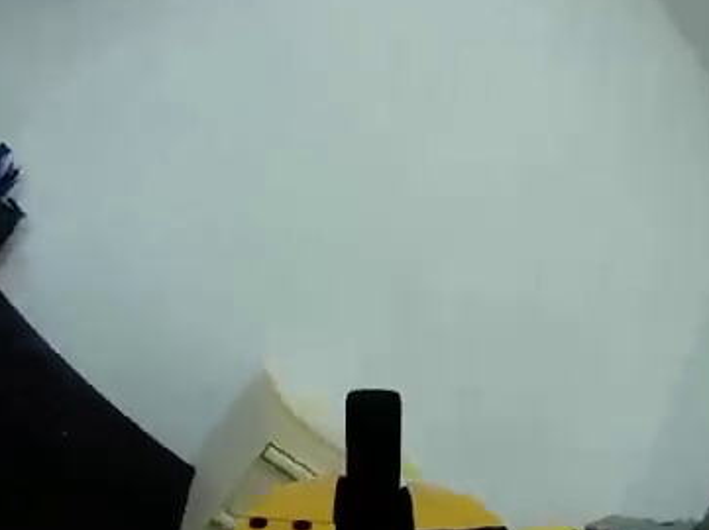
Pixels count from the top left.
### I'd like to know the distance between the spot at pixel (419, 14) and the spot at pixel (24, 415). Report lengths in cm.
70.1

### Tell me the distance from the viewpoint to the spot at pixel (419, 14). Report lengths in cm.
56.3

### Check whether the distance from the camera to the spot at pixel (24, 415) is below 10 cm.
no

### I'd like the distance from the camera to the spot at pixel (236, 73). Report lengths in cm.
47.6

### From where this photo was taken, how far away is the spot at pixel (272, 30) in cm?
49.5

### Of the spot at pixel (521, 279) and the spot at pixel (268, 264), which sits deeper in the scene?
spot at pixel (521, 279)

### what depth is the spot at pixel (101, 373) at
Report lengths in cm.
39.7

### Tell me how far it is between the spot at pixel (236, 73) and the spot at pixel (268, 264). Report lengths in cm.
24.9

